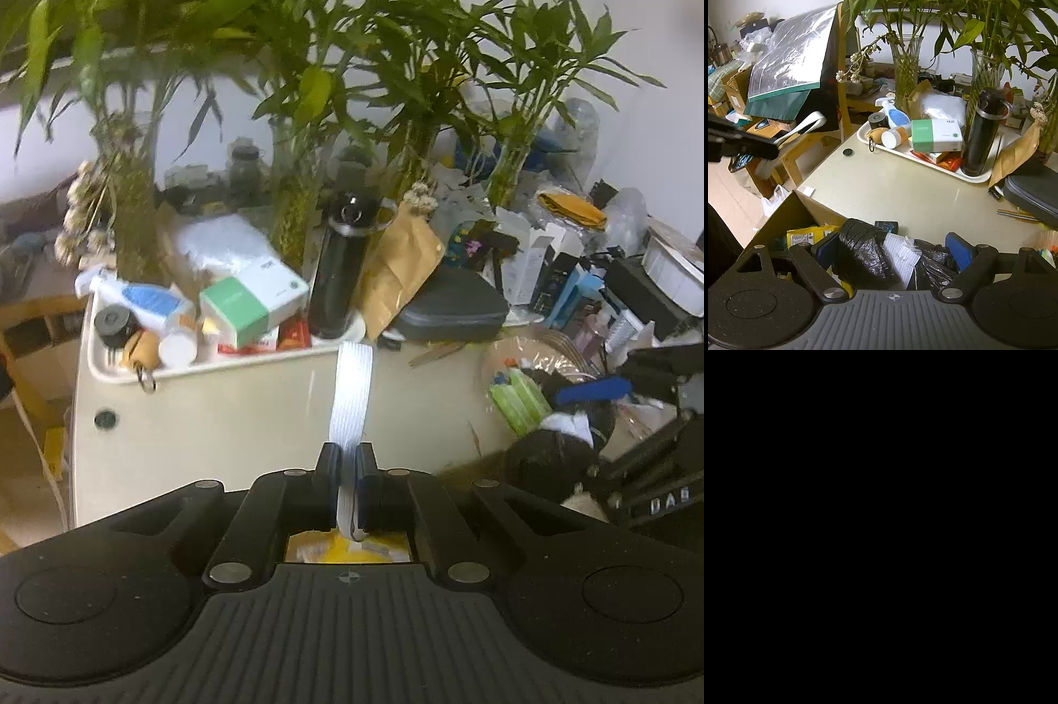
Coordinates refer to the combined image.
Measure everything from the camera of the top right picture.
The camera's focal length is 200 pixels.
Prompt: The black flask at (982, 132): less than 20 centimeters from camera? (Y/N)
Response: N

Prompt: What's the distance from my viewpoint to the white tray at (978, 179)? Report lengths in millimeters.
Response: It's roughly 488 millimeters from the lens.

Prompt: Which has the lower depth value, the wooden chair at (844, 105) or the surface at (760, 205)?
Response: The wooden chair at (844, 105), it seems.

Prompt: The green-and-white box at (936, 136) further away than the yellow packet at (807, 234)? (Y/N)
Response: Y

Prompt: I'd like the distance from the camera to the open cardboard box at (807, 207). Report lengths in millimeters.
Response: Depth: 330 millimeters.

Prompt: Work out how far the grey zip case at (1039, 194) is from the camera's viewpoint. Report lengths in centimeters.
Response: Its depth is about 35.9 centimeters.

